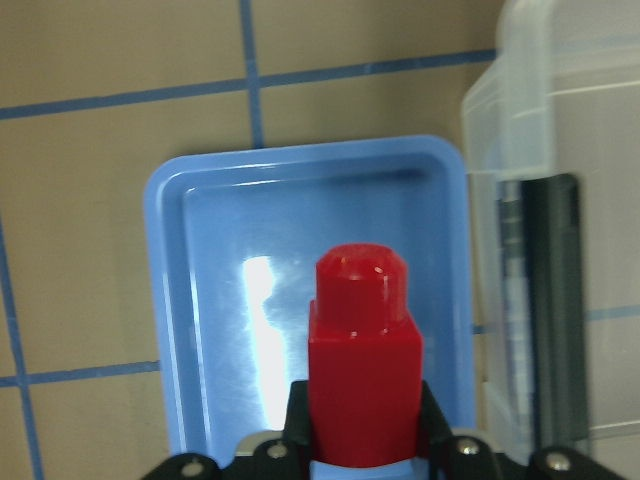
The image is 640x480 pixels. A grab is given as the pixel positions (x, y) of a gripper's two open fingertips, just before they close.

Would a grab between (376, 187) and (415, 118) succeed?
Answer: Yes

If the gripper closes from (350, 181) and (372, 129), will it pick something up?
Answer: Yes

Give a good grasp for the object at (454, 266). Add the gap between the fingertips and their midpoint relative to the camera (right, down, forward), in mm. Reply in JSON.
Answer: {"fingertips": [[313, 187], [316, 133]], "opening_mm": 46, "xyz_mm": [-6, -70, 397]}

